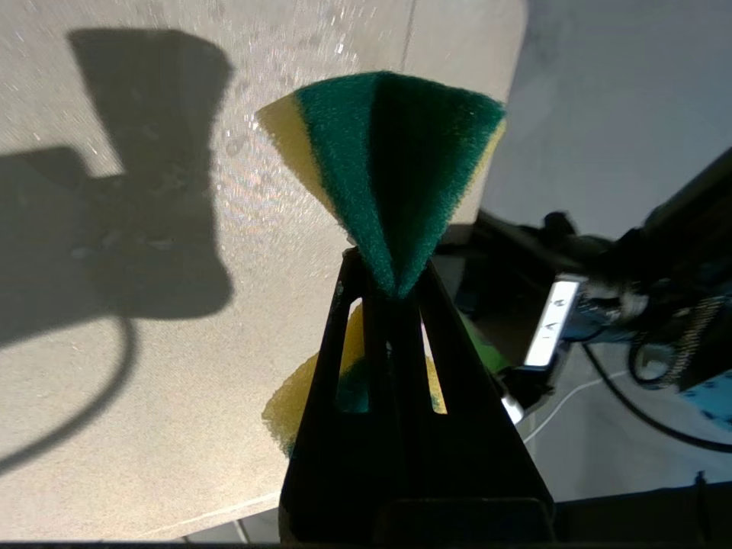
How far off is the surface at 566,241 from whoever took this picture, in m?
0.244 meters, roughly.
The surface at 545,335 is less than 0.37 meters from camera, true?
yes
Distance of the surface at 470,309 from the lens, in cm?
25.4 centimeters or so.
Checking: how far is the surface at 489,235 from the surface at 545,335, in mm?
56 millimeters or so.
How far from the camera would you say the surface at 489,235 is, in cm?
About 24.5 centimeters.
